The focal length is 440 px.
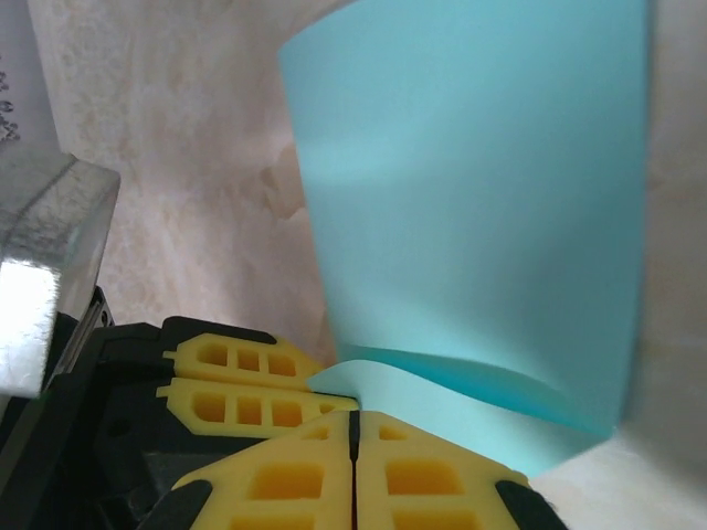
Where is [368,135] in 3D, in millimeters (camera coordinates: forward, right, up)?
(125, 4, 39)

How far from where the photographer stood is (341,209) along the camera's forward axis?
0.14 metres

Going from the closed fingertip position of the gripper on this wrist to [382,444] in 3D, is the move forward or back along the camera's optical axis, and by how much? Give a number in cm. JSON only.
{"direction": "back", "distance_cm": 1.9}

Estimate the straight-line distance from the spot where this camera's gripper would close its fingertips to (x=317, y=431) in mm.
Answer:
16

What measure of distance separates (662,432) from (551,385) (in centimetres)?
2.2

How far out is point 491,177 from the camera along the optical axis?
99 millimetres

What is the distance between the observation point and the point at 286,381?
0.480ft

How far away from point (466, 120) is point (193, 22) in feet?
0.51

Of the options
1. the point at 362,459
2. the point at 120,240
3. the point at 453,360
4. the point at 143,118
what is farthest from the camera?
the point at 120,240

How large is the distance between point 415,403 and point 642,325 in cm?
6.9

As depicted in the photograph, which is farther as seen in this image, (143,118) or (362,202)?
(143,118)

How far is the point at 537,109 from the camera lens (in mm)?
87

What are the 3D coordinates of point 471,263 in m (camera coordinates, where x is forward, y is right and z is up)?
(0.107, 0.029, 0.002)

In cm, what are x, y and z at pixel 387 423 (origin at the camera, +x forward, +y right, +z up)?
(8.3, 0.6, -2.9)

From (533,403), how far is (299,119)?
113 mm

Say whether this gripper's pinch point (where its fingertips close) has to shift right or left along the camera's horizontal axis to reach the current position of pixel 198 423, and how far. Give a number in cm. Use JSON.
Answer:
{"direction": "left", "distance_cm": 4.3}

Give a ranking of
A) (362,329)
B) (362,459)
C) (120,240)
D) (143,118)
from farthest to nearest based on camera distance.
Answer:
(120,240)
(143,118)
(362,329)
(362,459)

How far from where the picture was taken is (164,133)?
0.25 m

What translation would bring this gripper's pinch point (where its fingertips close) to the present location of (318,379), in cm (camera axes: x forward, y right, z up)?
(5.5, -1.3, -0.2)

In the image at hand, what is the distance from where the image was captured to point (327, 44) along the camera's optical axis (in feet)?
0.43

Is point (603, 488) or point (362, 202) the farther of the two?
point (362, 202)

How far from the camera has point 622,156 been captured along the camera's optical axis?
0.255 feet

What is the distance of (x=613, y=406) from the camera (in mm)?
88

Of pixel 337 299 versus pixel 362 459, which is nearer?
pixel 362 459

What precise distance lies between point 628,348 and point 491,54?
66 millimetres

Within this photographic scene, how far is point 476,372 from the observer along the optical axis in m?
0.11
